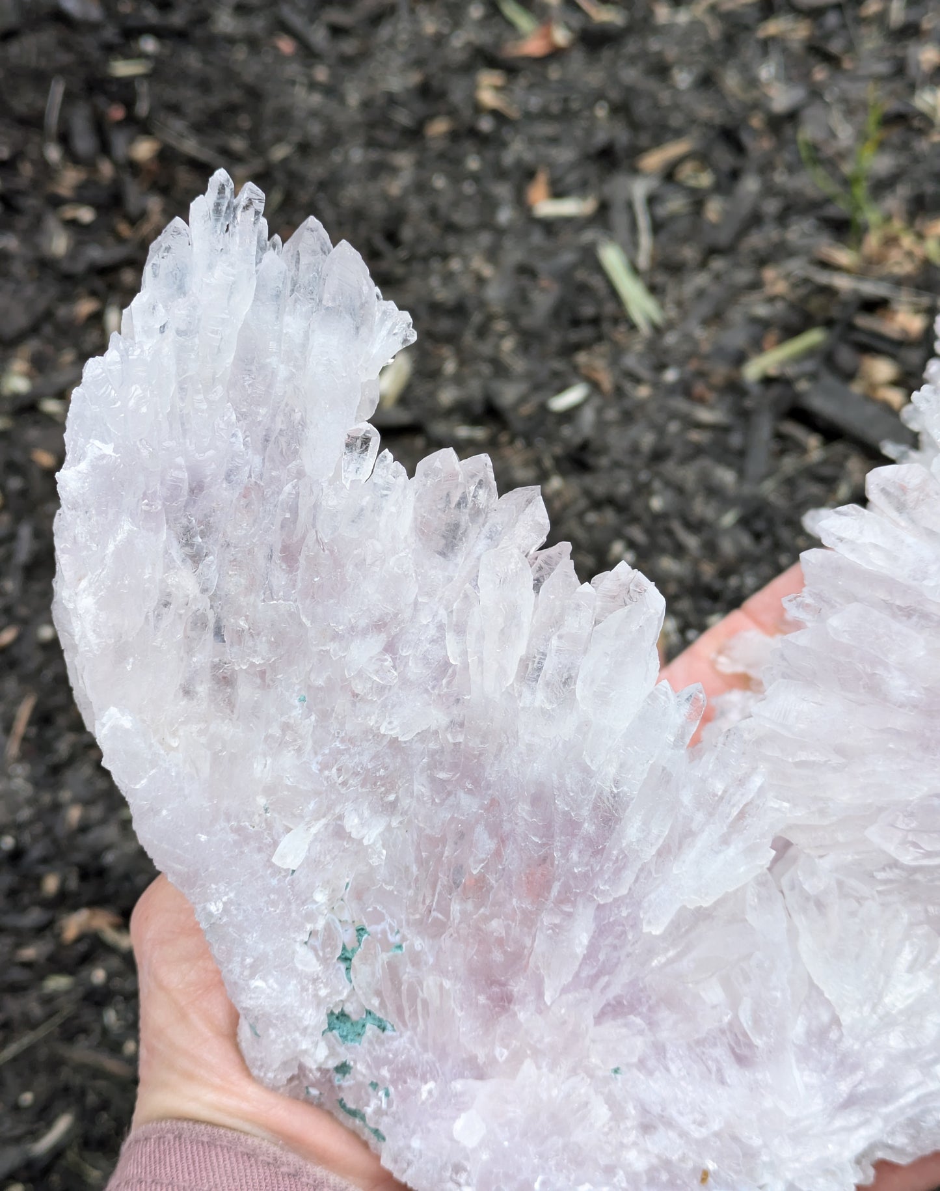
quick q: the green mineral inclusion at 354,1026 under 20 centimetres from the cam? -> No.
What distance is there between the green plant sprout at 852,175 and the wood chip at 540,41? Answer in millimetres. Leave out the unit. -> 108
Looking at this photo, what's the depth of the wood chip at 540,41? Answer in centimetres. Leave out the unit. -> 56.4
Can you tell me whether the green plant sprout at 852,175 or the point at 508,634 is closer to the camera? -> point at 508,634
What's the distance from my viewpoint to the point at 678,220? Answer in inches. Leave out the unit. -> 21.6
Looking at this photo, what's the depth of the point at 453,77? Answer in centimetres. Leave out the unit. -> 56.0
